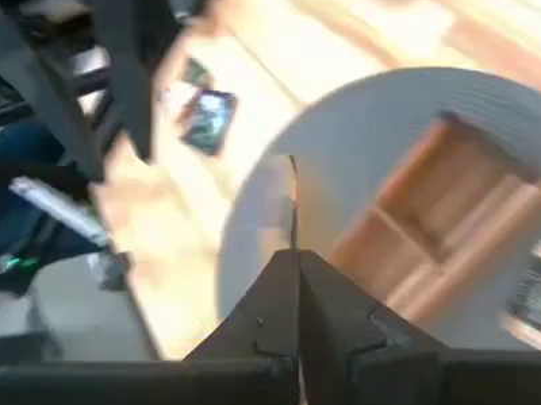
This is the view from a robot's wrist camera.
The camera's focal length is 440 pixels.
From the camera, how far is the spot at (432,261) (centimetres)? 29.2
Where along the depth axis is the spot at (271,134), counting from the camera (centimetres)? 45.7
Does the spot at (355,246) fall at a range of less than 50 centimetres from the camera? yes
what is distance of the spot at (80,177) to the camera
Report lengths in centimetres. 66.9
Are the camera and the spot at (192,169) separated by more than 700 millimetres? no
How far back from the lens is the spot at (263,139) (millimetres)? 463
